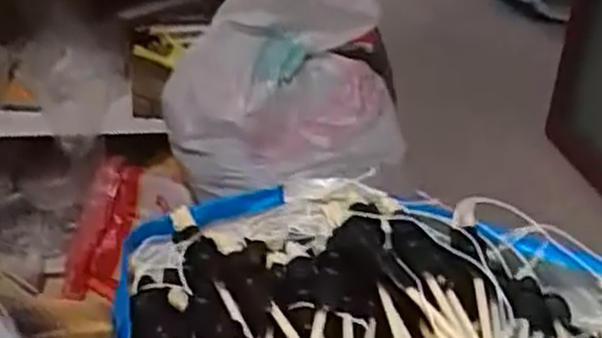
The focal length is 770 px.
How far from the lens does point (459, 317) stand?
499mm

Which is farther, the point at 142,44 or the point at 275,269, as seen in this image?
the point at 142,44

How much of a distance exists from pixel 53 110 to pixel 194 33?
0.302 meters

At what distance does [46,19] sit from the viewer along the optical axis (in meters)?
1.419

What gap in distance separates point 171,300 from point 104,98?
99.9cm

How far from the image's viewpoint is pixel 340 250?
51.0 centimetres

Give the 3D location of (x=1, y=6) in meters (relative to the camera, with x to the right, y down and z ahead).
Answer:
(-0.541, -0.293, 1.407)

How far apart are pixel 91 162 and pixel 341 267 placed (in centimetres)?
104.8

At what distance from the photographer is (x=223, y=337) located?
484 millimetres

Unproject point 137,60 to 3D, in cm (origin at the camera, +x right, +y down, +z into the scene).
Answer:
(-30.6, -20.3, 144.5)

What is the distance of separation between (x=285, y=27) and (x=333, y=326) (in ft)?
2.603

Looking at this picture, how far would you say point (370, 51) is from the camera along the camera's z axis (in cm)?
154.1

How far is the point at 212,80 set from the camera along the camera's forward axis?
1370 mm

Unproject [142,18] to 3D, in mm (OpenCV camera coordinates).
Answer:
(-286, -272, 1400)

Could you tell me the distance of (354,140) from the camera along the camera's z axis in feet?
4.287

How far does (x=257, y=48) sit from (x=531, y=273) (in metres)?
0.793

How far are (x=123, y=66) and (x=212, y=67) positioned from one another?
200 millimetres

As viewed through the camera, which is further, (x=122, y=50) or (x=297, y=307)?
(x=122, y=50)

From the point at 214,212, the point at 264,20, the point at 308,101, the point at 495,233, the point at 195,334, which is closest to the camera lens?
the point at 195,334

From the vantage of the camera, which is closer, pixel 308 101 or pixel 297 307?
pixel 297 307

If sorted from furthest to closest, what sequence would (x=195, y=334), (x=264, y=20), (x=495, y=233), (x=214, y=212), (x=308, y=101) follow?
(x=308, y=101) > (x=264, y=20) > (x=214, y=212) > (x=495, y=233) > (x=195, y=334)

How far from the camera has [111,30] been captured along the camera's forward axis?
56.39 inches

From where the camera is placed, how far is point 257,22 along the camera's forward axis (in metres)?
1.227
